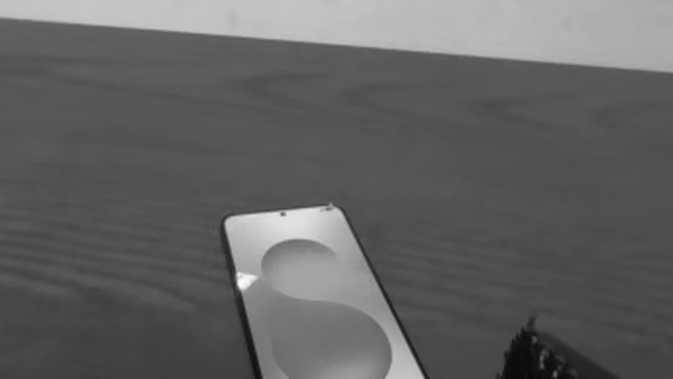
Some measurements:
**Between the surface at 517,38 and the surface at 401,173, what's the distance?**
My estimate is 10.0 inches.

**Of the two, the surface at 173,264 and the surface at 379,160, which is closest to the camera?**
The surface at 173,264 is nearer.

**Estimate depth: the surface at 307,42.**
It's roughly 24.2 inches from the lens.

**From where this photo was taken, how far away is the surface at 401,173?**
That's 17.6 inches.

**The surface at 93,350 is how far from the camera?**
The surface at 93,350 sits about 11.5 inches away.

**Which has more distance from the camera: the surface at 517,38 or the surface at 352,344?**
It would be the surface at 517,38.

